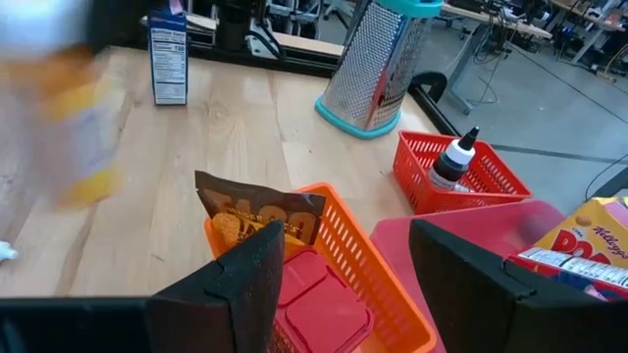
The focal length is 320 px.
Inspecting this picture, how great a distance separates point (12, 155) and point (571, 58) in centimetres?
685.7

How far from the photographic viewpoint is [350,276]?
277 millimetres

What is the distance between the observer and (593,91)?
4464 millimetres

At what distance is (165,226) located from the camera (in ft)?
0.948

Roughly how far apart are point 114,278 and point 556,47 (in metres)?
6.797

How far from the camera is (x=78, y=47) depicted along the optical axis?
0.132 metres

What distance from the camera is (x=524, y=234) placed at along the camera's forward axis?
1.286 feet

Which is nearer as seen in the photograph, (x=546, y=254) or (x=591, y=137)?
(x=546, y=254)

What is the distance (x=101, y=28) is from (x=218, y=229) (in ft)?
0.459

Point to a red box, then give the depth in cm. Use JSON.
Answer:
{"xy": [319, 304], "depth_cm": 18.6}

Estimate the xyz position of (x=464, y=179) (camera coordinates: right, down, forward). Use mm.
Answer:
(222, 2, 473)

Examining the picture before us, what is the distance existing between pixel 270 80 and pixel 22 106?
440 mm

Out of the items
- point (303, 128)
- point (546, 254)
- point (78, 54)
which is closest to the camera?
point (78, 54)

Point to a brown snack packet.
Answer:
(257, 221)

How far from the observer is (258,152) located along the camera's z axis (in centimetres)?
39.9

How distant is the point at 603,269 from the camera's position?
0.250m

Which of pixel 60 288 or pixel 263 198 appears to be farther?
pixel 60 288

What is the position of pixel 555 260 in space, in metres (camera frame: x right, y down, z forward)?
(0.207, 0.071, 0.272)

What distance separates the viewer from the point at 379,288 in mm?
244
